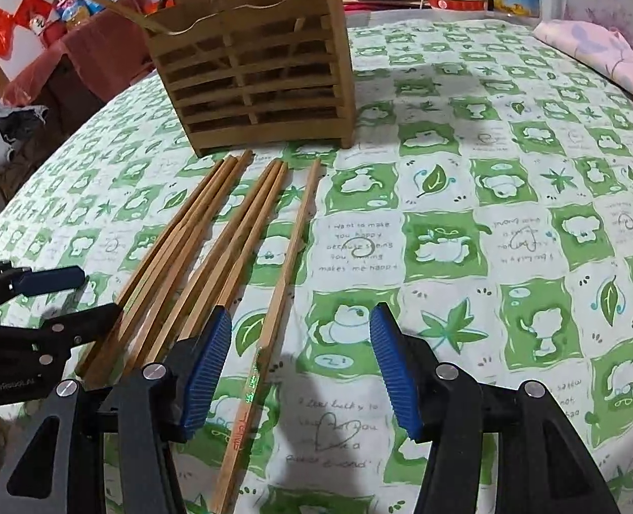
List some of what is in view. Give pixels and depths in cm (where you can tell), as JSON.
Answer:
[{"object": "pink cloth", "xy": [629, 65]}, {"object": "lone outermost chopstick", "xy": [270, 323], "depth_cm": 14.4}]

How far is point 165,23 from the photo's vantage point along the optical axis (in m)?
0.175

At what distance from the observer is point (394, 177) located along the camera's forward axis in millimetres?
190

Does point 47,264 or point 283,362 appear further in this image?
point 47,264

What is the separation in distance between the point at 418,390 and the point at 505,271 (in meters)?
0.096

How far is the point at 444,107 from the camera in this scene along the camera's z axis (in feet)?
0.755

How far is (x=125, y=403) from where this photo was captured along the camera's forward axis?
0.061m

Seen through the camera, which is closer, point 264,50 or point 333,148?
point 264,50

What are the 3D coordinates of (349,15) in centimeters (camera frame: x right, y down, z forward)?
(8.3, -53.3, 54.0)

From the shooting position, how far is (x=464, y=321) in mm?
128

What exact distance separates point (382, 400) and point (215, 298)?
4.03 inches

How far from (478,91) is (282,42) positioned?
193mm

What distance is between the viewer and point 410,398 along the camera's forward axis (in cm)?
7.5

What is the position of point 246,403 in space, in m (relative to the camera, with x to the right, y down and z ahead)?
(-0.030, 0.066, 0.126)

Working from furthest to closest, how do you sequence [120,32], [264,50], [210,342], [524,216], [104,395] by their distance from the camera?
[120,32]
[264,50]
[524,216]
[210,342]
[104,395]

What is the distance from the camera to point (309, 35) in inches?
6.33

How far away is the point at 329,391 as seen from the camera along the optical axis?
0.124m

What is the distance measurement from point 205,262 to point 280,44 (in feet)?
0.487
